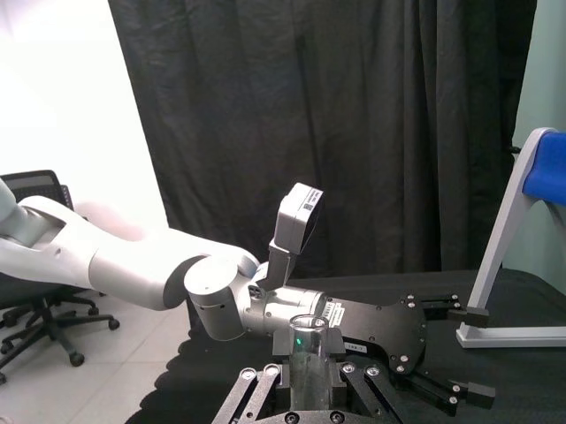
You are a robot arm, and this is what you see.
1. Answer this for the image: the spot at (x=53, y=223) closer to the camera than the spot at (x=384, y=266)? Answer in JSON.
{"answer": true}
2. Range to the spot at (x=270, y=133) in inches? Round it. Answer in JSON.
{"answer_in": 47}
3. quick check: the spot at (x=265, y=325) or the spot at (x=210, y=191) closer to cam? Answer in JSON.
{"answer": "spot at (x=265, y=325)"}
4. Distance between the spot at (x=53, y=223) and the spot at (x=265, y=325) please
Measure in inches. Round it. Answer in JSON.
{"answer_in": 14}
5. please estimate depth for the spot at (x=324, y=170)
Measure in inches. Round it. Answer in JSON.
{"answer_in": 46}
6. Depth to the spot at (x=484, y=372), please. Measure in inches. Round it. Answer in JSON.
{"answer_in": 16}
